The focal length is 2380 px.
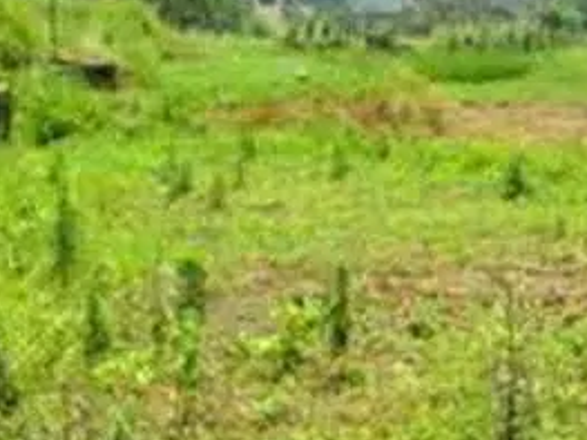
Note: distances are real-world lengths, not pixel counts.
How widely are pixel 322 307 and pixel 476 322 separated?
22.8 inches

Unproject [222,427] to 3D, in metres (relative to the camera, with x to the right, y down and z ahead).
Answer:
(-0.21, 0.61, 7.06)

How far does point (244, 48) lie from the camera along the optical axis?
41266 mm

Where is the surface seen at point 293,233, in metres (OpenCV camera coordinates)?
(0.00, 0.07, 11.84)

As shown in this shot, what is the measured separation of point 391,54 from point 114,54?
15.8m

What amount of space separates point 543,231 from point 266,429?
5223 millimetres

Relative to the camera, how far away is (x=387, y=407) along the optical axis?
287 inches

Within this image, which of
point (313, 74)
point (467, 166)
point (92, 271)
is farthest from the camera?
point (313, 74)

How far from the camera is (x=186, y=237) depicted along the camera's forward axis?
38.2ft

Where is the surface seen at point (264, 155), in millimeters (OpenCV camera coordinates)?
(-208, -464, 17076)

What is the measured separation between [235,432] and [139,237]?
4.64 m

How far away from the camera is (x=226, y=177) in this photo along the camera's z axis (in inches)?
585

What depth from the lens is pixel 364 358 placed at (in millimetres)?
8183

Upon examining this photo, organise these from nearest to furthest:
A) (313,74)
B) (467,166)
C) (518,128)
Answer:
(467,166), (518,128), (313,74)

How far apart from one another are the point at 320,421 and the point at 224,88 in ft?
66.1

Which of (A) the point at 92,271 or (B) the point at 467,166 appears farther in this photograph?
(B) the point at 467,166

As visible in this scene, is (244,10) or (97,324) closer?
(97,324)

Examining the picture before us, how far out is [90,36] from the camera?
3028 centimetres

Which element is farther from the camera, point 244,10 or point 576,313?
point 244,10

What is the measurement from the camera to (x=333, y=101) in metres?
24.0

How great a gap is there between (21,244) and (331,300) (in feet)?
7.38

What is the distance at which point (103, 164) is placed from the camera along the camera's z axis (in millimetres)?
16168

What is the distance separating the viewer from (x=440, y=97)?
92.0 feet
